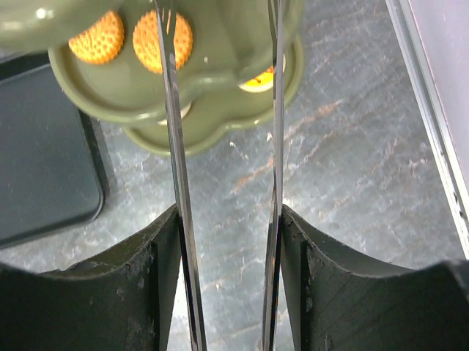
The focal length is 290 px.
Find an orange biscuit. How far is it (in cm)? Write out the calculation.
Position in the image: (97, 47)
Edge pixels: (79, 58), (123, 25)
Span in pixels = √((123 − 79)² + (58 − 25)²) = 55 px
Physical span ≈ 4.5 cm
Distance from the camera = focal length × physical span / span in pixels = 290 × 4.5 / 55 = 23.7 cm
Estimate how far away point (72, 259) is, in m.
0.39
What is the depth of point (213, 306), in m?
0.38
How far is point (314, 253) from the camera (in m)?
0.09
